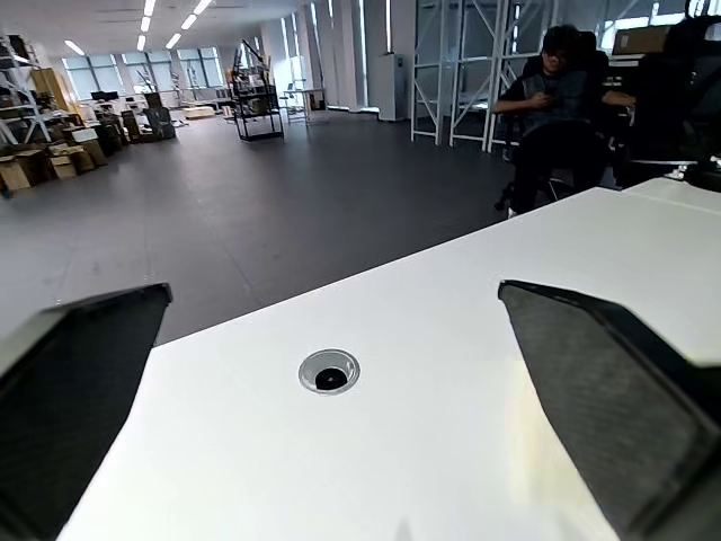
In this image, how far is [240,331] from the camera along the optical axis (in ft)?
1.40

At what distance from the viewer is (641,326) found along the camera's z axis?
5.8cm

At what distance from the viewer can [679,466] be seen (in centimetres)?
4.4

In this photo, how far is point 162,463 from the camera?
0.28m

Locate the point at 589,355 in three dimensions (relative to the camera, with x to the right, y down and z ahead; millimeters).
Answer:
(41, 12, 61)

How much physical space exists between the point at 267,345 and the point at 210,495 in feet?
0.56

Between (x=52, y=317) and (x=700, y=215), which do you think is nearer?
(x=52, y=317)

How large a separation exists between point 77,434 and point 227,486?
9.23 inches

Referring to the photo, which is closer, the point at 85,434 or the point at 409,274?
the point at 85,434

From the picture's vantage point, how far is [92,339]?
6.8 cm

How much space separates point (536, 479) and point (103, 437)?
0.27 m

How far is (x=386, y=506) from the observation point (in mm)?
234

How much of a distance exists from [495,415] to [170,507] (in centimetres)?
26.0

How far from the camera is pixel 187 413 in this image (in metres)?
0.32

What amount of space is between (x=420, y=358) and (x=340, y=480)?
150mm

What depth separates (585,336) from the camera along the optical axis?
0.06 meters

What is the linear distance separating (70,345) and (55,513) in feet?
0.09

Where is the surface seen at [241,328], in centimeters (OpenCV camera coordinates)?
(-15.0, 5.2, 43.0)

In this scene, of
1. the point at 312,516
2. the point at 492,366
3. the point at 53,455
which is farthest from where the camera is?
the point at 492,366

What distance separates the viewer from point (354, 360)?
1.201 ft

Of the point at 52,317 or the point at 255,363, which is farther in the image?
the point at 255,363

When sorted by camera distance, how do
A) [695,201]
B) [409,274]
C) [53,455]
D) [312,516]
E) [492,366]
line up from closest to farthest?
[53,455]
[312,516]
[492,366]
[409,274]
[695,201]

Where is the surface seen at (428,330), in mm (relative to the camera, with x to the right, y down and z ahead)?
(81, 52, 401)
